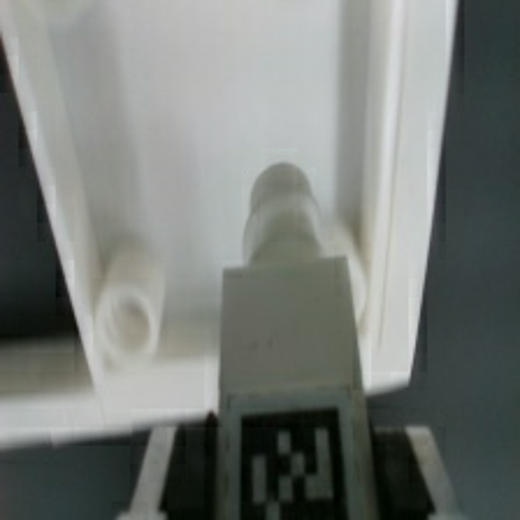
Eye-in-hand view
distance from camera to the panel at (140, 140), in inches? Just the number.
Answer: 7.7
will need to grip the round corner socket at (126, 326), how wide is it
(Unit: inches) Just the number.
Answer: 1.3
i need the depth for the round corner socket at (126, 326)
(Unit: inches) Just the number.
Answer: 8.3
